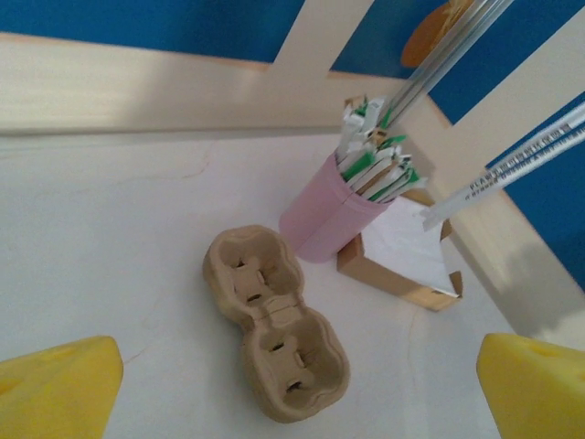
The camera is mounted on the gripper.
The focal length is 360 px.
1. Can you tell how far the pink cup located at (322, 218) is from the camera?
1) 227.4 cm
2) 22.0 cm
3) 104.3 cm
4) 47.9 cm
4
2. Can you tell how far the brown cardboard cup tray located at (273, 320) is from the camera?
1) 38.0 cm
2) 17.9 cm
1
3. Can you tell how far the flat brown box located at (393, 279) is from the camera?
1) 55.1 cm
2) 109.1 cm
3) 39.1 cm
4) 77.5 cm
1
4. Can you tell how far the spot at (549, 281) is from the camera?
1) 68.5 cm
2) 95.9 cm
1
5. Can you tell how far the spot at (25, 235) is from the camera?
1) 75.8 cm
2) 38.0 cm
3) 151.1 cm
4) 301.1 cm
2
